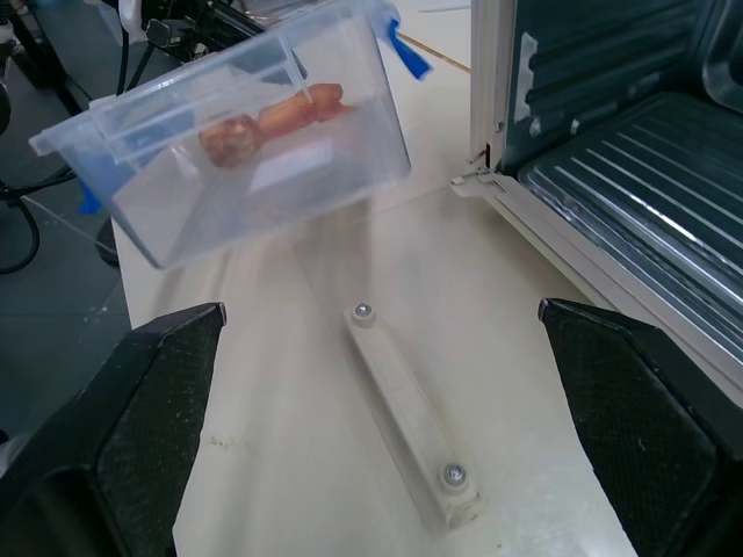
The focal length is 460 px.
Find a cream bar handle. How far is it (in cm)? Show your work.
Position in the image: (410, 414)
Edge pixels: (395, 422), (430, 404)
Size in the image = √((430 - 395)² + (422 - 404)²) = 39 px
Actual size ≈ 2.1 cm
Depth = focal length · actual size / size in the image = 460 · 2.1 / 39 = 24.8 cm
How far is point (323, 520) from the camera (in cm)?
21.4
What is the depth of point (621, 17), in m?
0.276
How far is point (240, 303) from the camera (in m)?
0.318
